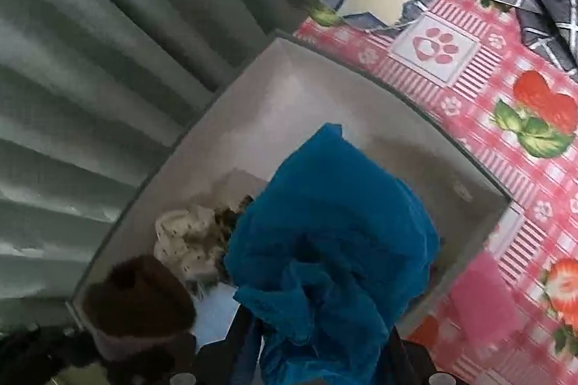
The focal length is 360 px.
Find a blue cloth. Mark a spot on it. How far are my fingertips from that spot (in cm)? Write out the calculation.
Where the fingertips would meet: pixel (318, 319), depth ~ 12.9 cm
Blue cloth: pixel (332, 253), depth ~ 10.4 cm
Ahead = object depth - fingertip depth = 10.4 - 12.9 = -2.5 cm
Right of the fingertips ~ 0.4 cm
Down from the fingertips ~ -2.7 cm
Total distance = sqrt(ahead**2 + right**2 + down**2) = sqrt((-2.5)**2 + 0.4**2 + (-2.7)**2) = 3.7 cm
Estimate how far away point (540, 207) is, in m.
0.270
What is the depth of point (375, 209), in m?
0.103
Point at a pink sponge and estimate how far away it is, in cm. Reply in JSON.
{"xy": [481, 300], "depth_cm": 25.4}
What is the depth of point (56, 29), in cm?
42.4
